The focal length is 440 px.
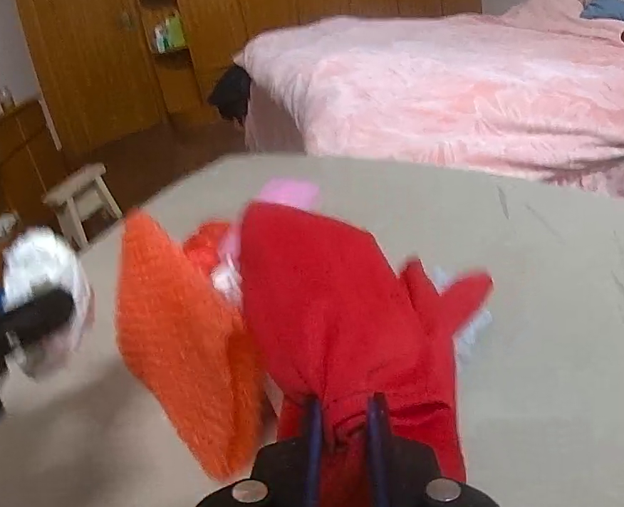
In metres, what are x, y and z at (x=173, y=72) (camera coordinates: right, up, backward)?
(-1.071, 1.395, -3.044)

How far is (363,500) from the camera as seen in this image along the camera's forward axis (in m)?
0.097

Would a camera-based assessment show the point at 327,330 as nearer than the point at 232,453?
Yes

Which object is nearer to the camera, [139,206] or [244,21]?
[139,206]

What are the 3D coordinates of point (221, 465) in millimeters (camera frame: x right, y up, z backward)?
(-44, -98, -185)

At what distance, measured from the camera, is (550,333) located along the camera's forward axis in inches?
8.99

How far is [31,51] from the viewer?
2.836m

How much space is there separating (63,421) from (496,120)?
0.663 metres

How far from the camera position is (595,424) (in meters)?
0.171

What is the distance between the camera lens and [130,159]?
2811 millimetres

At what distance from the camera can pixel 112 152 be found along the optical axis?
125.21 inches

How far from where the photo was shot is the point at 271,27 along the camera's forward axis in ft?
9.380

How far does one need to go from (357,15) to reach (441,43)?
7.290ft

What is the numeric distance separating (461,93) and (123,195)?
2.018 m

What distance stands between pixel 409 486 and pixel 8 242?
5.636ft

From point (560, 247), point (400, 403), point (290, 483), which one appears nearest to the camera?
point (290, 483)

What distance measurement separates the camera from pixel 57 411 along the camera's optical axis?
255mm
